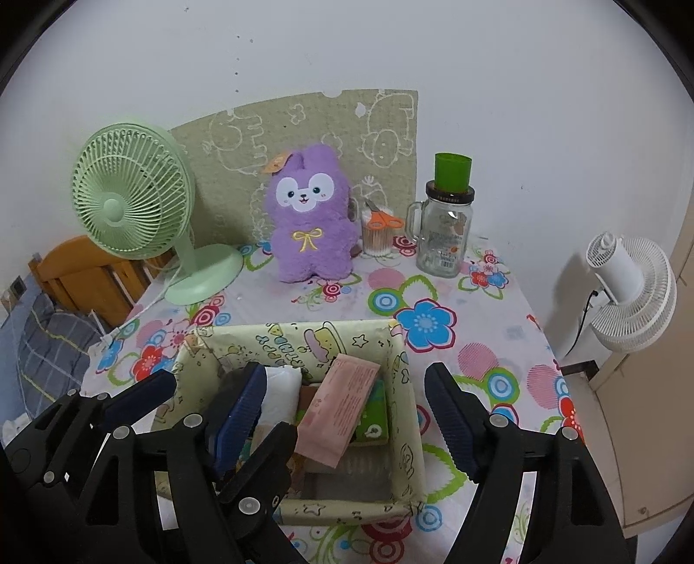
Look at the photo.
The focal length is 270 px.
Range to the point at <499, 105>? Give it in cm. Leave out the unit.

32.2

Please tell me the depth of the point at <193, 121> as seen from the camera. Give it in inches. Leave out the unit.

14.1

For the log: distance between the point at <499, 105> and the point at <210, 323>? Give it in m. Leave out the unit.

0.615

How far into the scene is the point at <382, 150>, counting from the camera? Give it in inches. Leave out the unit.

16.1

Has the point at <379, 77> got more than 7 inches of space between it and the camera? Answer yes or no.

Yes.

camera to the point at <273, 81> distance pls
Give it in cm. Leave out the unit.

32.5

